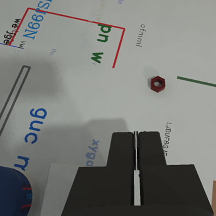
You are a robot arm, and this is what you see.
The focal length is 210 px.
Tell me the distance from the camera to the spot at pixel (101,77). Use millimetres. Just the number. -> 207
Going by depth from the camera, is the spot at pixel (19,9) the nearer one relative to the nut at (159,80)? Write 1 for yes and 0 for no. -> 0
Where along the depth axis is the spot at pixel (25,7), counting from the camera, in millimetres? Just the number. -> 242
